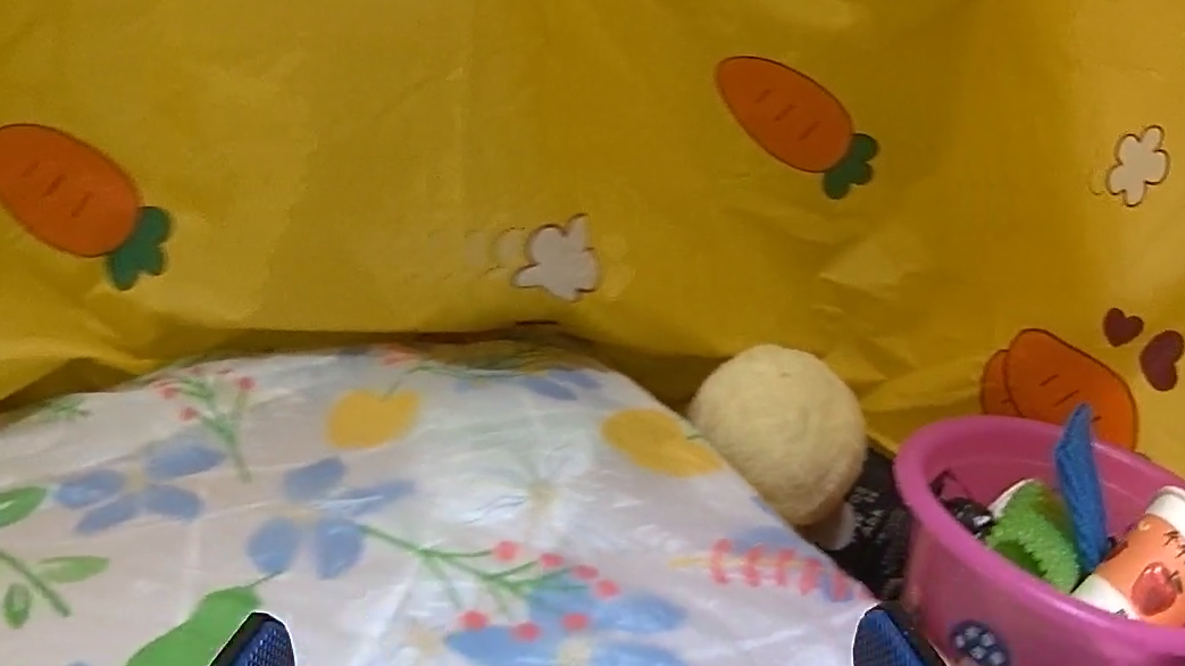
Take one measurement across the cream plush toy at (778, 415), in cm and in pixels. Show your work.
Physical size ≈ 13.6 cm
Edge pixels: (726, 363), (850, 487)
Size in the image = √((850 - 726)² + (487 - 363)²) = 175 px
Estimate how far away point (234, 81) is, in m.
0.35
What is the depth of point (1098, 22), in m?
0.37
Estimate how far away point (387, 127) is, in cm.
36.5
